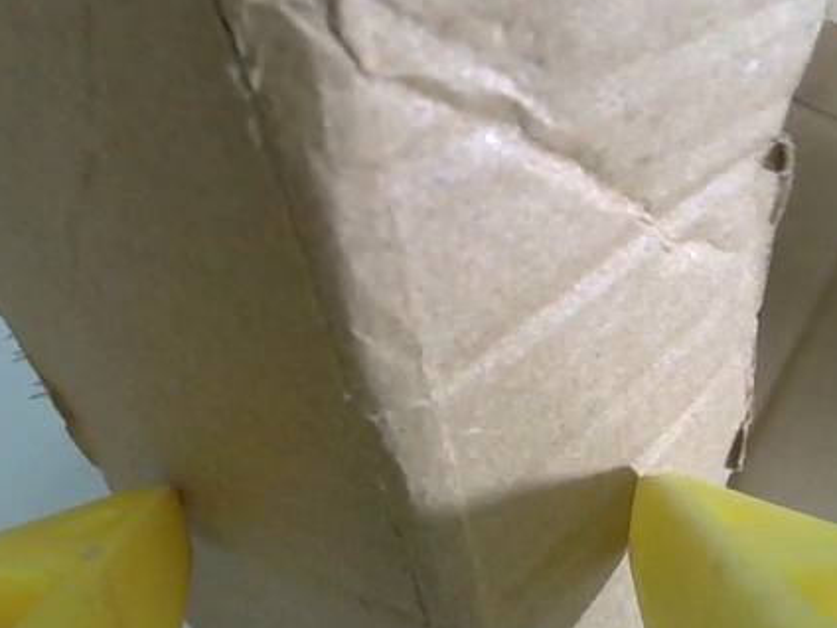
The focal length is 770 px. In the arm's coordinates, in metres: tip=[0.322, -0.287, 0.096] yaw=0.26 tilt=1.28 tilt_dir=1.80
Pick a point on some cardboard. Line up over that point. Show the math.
Cardboard: pixel (336, 103)
Going straight down, the gripper lands at: (412, 519)
Gap right in the image ≈ -0.011 m
Gap up in the image ≈ -0.006 m (measured in the arm's xy plane; from this camera angle, the point appears above the landing spot)
Image right, in the arm's axes = (cos(yaw), sin(yaw)) = (cos(0.26), sin(0.26)) = (0.966, 0.257)
Image up, in the arm's axes = (-sin(yaw), cos(yaw)) = (-0.257, 0.966)
Move = gap right × image right + gap up × image up = -0.011 × (0.966, 0.257) + (-0.006) × (-0.257, 0.966) = (-0.009, -0.009) m
New position = tip + move = (0.322, -0.287) + (-0.009, -0.009) = (0.313, -0.296) m
Distance to move = √((-0.009)² + (-0.009)²) = 0.013 m
Already lined up (within 0.02 m)? 0.013 < 0.02, so yes
